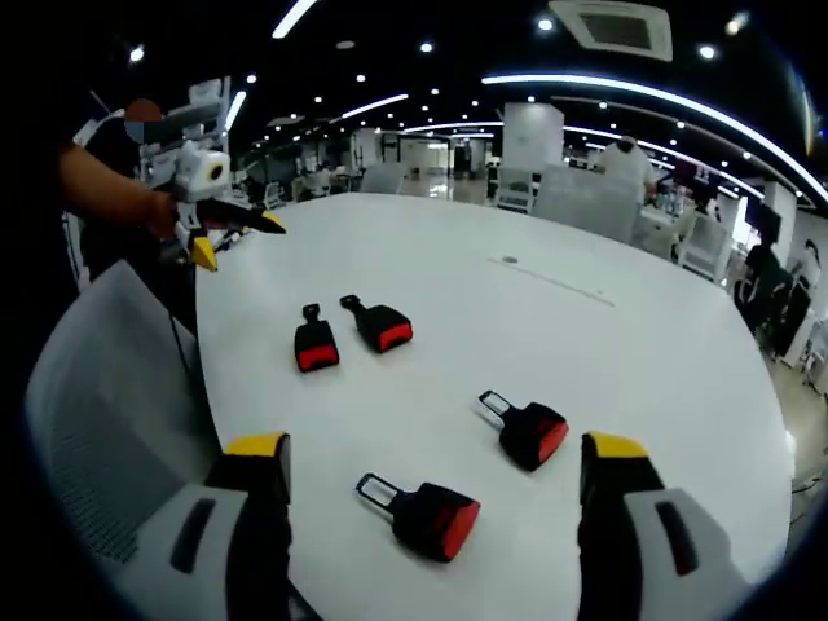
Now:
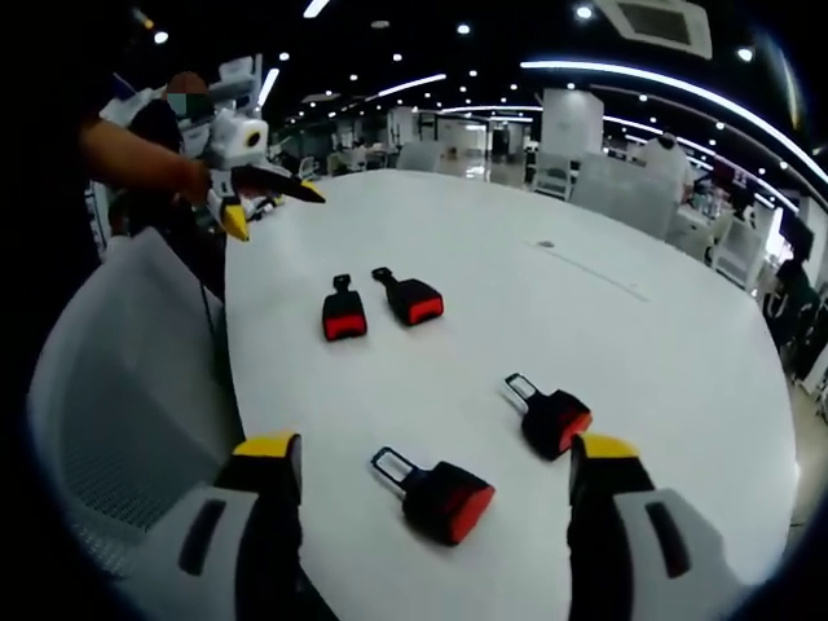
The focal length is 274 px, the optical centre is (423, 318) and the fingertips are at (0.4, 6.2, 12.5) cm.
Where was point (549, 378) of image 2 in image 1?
[520, 392]
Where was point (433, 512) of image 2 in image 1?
[423, 531]
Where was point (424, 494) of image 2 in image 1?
[412, 515]
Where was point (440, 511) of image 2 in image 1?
[430, 530]
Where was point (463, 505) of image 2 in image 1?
[451, 522]
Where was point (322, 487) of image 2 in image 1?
[311, 513]
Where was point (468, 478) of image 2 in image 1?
[453, 496]
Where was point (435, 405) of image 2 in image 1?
[412, 428]
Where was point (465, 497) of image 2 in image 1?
[452, 514]
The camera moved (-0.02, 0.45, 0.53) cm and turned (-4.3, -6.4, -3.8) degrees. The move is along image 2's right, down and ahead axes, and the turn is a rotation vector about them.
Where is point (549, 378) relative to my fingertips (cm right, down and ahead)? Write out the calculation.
In image 1: (520, 392)
Lens distortion: small
Corrected for the turn = (520, 392) rotated by (4.3, 6.4, 3.8) degrees = (549, 381)
Shift in y = 381 - 378 = 3 px, too small to triangulate
Estimated depth ≈ 25.4 cm
Right of the camera ≈ 12.9 cm
Down from the camera ≈ 6.1 cm
From the fingertips = (right, down, depth) - fingertips = (12.9, 6.1, 25.4) - (0.4, 6.2, 12.5) = (12.5, -0.1, 12.9) cm
Would the fingertips close on that exact spot? no
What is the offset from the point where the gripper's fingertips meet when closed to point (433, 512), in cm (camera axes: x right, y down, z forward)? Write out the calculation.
In image 1: (423, 531)
Lens distortion: too large to triangulate
Estimated depth ≈ 13.9 cm
Right of the camera ≈ 0.6 cm
Down from the camera ≈ 12.0 cm
From the fingertips = (right, down, depth) - fingertips = (0.6, 12.0, 13.9) - (0.4, 6.2, 12.5) = (0.2, 5.8, 1.4) cm
Would the fingertips close on that exact spot? no
